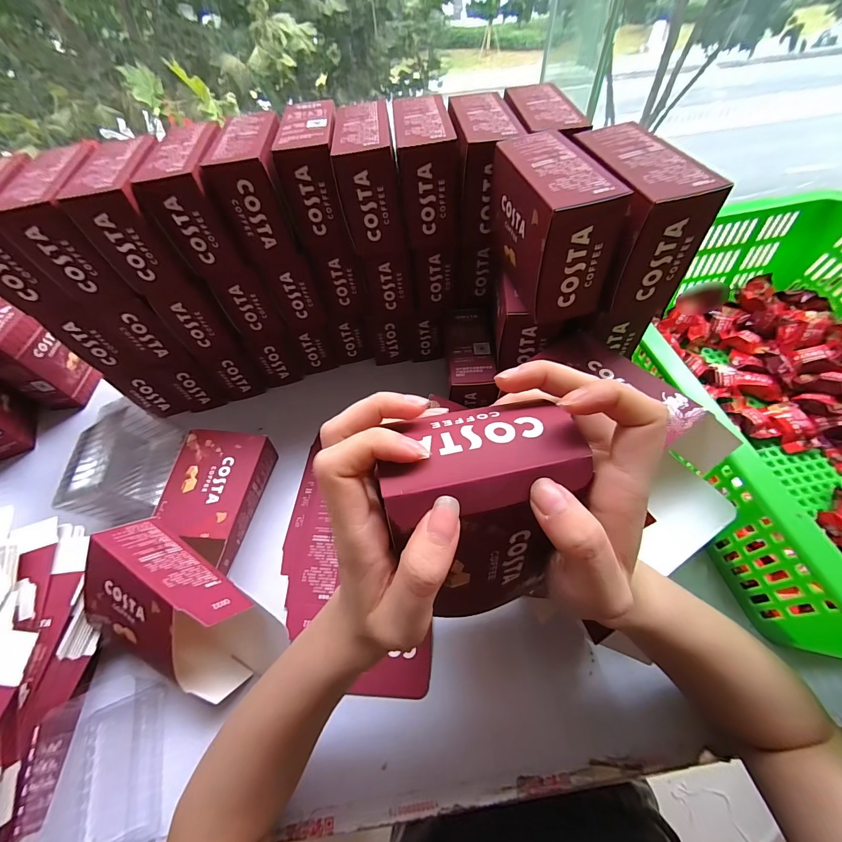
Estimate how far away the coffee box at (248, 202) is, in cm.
36.1
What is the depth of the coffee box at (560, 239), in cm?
28.3
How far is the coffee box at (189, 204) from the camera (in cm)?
34.9
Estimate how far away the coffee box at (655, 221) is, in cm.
28.3
